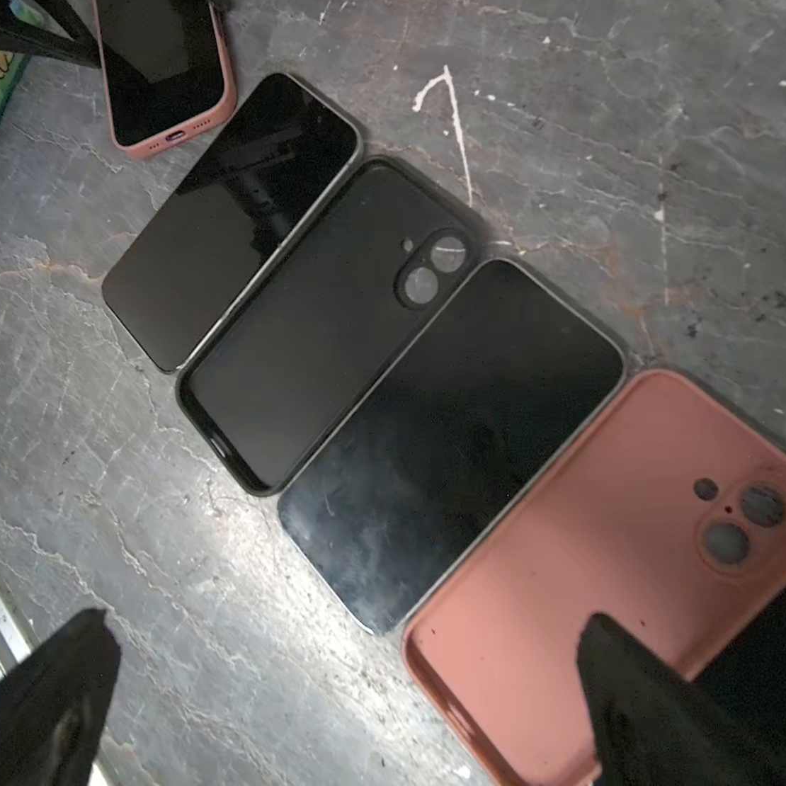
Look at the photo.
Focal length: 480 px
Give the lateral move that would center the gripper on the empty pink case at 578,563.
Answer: 8.6 centimeters to the right
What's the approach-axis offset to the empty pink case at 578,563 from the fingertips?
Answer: Roughly 6.9 centimeters
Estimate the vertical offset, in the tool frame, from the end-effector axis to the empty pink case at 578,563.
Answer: 5.8 centimeters down
